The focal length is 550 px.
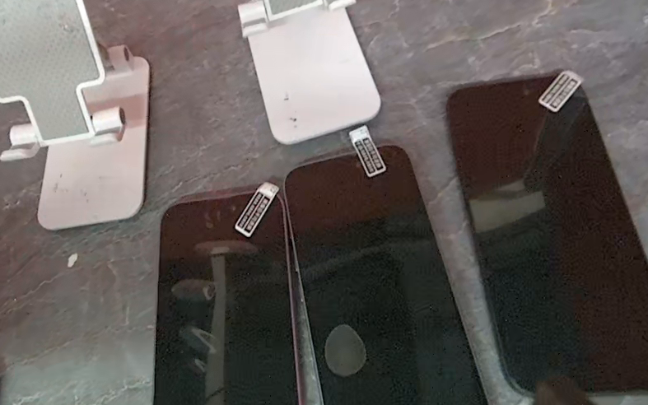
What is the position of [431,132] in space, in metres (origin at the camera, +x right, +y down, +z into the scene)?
(0.060, -0.039, 0.326)

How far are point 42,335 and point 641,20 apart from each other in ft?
1.242

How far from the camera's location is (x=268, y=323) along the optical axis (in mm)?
283

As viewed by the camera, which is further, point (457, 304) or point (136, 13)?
point (136, 13)

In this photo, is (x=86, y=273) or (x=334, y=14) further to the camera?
(x=334, y=14)

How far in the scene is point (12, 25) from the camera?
0.259 metres

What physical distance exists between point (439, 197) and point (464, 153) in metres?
0.026

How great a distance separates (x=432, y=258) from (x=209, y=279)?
112 millimetres

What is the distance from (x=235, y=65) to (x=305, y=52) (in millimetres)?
48

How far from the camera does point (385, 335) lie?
27.9 cm

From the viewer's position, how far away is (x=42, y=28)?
26.1cm

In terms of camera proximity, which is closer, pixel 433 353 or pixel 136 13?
pixel 433 353

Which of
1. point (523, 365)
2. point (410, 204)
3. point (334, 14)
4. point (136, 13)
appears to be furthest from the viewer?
point (136, 13)

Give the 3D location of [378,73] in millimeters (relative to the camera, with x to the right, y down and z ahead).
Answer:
(32, -76, 344)

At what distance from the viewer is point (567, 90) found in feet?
1.035

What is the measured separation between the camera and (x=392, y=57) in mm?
347

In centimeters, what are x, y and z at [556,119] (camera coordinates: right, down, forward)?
(12.1, -4.3, 31.2)

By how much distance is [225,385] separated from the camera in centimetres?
27.5

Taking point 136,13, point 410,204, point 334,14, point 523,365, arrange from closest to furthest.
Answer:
point 523,365 → point 410,204 → point 334,14 → point 136,13

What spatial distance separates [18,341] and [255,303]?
0.438ft

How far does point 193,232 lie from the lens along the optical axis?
11.93 inches

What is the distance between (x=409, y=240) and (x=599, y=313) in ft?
0.278

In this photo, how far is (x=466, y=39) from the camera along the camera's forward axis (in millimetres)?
347
